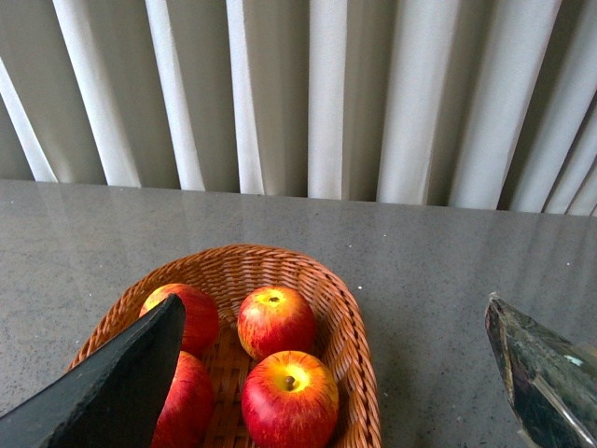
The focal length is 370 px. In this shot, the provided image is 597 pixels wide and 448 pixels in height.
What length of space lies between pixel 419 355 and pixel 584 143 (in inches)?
17.57

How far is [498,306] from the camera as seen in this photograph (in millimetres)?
94

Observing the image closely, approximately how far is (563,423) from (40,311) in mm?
523

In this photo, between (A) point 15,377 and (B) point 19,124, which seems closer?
(A) point 15,377

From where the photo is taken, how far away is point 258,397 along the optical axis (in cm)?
25.5

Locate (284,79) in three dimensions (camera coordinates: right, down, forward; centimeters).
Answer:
(-2.2, -23.8, 59.0)

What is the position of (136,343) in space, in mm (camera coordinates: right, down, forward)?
(-34, 24, 77)

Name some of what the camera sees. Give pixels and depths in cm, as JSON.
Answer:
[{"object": "pale curtain", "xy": [317, 94], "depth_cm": 57.5}]

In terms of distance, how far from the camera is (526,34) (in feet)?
1.613

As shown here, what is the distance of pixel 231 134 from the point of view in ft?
2.224

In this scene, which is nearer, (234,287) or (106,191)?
(234,287)

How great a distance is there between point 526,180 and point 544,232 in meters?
0.096

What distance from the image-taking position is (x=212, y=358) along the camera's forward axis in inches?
14.21

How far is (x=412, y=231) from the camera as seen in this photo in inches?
23.38

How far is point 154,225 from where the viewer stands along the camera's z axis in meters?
0.608

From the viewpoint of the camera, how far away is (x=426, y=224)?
61.1 cm

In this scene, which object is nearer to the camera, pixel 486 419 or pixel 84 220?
pixel 486 419

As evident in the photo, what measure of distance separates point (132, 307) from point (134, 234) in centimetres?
26.1
